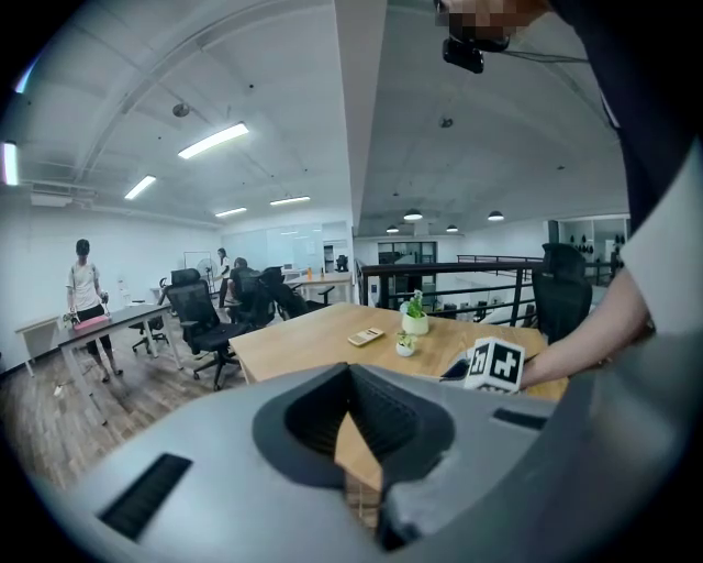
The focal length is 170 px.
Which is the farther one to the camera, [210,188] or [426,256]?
[426,256]

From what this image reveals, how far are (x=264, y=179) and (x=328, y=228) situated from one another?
8.406 feet

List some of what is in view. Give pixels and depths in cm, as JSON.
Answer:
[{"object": "case", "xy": [458, 371], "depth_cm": 29.3}]

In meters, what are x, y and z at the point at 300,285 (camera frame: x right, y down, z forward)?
(-0.682, 0.053, 2.222)

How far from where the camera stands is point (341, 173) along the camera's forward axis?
171.32 inches

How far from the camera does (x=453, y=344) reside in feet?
1.77

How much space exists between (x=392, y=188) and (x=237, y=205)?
5.25 metres

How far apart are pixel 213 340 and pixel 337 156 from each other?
438.1 cm

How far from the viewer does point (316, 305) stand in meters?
2.15

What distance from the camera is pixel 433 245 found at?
6.83 metres

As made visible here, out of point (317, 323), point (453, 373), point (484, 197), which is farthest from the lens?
point (484, 197)

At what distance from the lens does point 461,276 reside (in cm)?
695.7

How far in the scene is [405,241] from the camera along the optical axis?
692.8cm

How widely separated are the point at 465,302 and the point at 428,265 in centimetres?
849.8

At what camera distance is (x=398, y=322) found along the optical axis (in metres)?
0.80

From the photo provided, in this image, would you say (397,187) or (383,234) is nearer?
(397,187)

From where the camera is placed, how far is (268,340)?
2.200ft

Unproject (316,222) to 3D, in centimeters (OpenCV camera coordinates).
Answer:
(-110.4, -196.1, 529.1)
